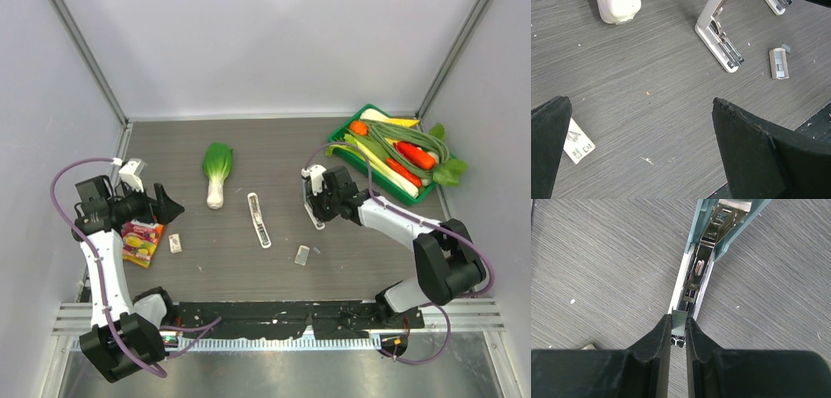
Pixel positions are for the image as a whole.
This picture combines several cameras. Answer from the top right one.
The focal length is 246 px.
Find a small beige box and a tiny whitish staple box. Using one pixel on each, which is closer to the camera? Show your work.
Small beige box: at (778, 63), depth ≈ 45.7 cm
Tiny whitish staple box: at (578, 141), depth ≈ 29.8 cm
Compare the depths: 29.8 < 45.7
Closer: tiny whitish staple box
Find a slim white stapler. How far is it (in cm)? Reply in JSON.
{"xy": [719, 22], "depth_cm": 37.3}
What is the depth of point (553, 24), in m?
0.32
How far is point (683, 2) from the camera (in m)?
0.41
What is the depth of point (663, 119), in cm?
36.4
